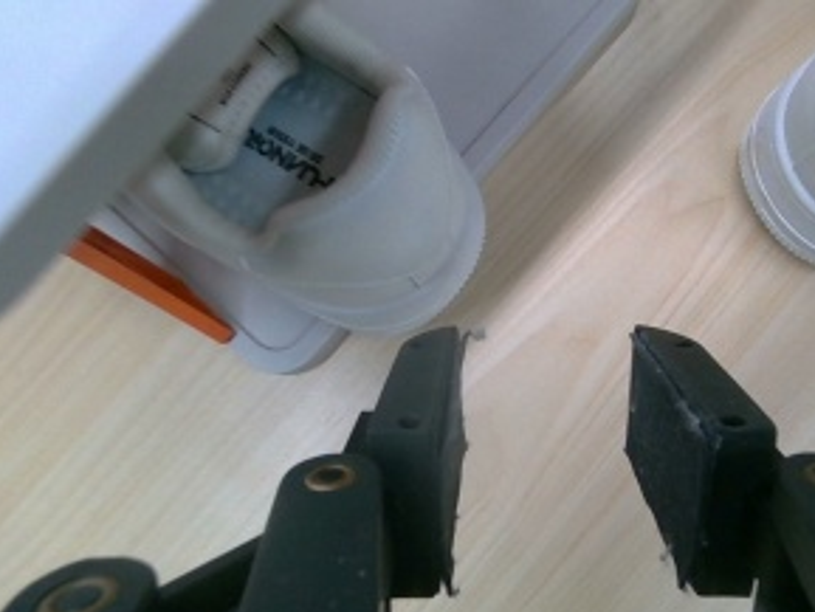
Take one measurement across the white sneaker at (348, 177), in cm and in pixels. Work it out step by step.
Real size: about 7.1 cm
Edge pixels: (260, 280), (422, 92)
Size in pixels = sqrt((422 - 260)^2 + (280 - 92)^2) = 248 px
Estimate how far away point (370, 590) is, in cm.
5.5
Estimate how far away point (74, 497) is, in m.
0.260
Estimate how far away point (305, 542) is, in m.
0.061
